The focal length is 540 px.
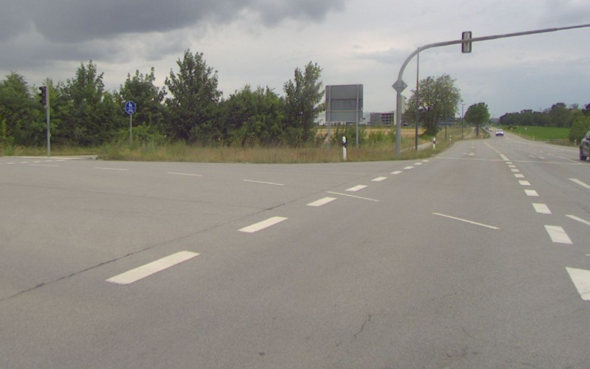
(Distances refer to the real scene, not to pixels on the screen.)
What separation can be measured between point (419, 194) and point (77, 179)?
813cm

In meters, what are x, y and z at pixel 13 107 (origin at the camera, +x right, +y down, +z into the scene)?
(-15.42, -4.01, 27.27)

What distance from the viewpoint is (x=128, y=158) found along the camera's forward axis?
22.0m

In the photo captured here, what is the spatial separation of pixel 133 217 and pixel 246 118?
30547 millimetres

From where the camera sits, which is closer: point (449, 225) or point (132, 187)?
point (449, 225)

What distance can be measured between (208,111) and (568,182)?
22880 millimetres

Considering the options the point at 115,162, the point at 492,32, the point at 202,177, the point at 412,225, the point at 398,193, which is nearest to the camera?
the point at 412,225

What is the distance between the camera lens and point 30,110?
28.3 meters

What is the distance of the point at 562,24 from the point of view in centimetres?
2689

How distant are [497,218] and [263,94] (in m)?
28.7

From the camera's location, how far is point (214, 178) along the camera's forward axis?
14380 millimetres

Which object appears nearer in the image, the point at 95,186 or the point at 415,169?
the point at 95,186

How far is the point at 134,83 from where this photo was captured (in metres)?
33.5

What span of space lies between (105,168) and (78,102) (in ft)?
54.5

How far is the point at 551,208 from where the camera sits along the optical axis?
1115cm

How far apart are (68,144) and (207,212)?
77.9 ft

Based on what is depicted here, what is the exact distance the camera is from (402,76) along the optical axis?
29.1 meters

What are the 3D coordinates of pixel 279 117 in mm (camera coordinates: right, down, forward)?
(-1041, -4323, 36386)

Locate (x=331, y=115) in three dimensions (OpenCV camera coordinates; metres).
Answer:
(2.01, -3.74, 30.91)

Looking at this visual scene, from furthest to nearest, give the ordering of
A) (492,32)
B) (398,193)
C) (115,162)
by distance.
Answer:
1. (492,32)
2. (115,162)
3. (398,193)

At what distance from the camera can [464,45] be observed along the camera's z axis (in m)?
28.3

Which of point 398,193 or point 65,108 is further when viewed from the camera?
point 65,108

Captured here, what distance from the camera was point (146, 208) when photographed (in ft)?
29.2
